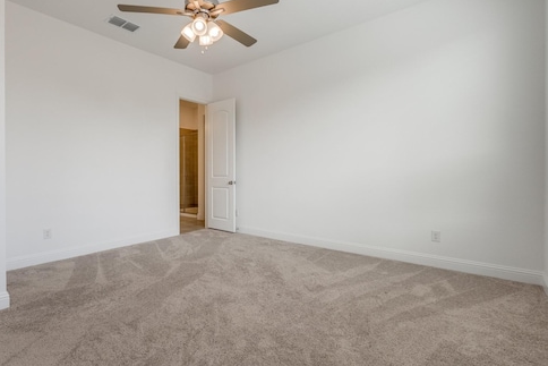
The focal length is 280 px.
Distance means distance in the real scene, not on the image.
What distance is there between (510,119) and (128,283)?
391cm

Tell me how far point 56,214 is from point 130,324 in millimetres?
2132

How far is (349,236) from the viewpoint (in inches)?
152

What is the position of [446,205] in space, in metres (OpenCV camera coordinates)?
(1.79, 0.23, 3.27)

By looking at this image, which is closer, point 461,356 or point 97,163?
point 461,356

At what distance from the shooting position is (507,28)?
2.94m

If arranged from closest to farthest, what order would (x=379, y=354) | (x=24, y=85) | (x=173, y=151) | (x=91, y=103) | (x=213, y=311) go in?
(x=379, y=354), (x=213, y=311), (x=24, y=85), (x=91, y=103), (x=173, y=151)

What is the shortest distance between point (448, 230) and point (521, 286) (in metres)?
0.69

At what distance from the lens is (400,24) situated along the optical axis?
3437 mm

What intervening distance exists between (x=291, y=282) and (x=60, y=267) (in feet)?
8.13

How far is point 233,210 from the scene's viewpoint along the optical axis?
482 centimetres

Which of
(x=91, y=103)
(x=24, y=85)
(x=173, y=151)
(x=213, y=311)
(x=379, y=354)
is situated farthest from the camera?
(x=173, y=151)

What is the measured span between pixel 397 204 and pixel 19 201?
14.0ft

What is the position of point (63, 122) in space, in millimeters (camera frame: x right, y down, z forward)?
(-2572, -734, 3165)

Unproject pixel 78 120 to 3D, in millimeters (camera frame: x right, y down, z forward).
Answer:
(-2482, -790, 3304)

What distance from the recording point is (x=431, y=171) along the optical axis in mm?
3323

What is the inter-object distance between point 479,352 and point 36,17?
4.91 m

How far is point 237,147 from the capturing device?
4897 millimetres

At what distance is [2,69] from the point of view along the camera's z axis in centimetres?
191

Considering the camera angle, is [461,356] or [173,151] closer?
[461,356]

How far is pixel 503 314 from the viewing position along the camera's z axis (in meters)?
2.31

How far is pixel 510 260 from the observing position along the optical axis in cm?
302

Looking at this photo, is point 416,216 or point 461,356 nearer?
point 461,356
